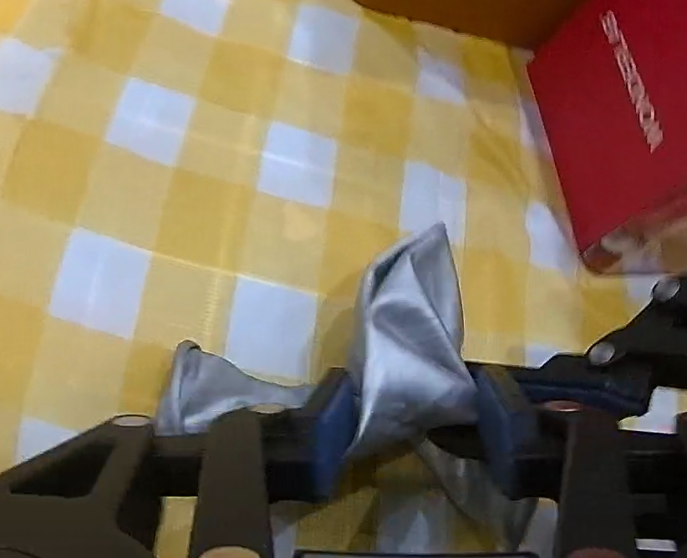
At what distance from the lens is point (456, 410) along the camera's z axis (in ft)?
0.514

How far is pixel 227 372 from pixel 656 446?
119 mm

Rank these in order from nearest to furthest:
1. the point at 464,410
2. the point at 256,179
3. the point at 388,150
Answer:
the point at 464,410
the point at 256,179
the point at 388,150

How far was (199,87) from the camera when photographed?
0.717 ft

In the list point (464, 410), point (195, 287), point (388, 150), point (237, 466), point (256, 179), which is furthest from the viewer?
point (388, 150)

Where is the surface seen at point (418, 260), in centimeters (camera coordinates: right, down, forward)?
(2.2, -0.5, 18.1)

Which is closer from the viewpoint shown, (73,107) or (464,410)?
(464,410)

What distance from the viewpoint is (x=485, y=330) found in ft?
0.736

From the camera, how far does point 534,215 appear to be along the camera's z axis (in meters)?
0.252

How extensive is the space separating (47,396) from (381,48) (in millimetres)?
191

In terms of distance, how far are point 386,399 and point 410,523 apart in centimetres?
6.0

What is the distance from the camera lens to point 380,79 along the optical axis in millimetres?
250

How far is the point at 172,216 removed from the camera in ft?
0.651

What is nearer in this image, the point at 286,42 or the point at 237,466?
the point at 237,466

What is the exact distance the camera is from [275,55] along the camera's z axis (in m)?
0.236

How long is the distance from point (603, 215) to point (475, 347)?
80mm

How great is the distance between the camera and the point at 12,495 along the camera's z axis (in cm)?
7.1

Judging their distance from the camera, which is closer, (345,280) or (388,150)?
(345,280)

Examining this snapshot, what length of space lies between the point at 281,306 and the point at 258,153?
0.057 meters

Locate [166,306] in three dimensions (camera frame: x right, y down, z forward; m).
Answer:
(-0.055, 0.009, 0.188)

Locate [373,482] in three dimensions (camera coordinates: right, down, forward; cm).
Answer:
(0.8, 6.3, 18.8)

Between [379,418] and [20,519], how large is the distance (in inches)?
3.90

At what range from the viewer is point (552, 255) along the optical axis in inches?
9.77
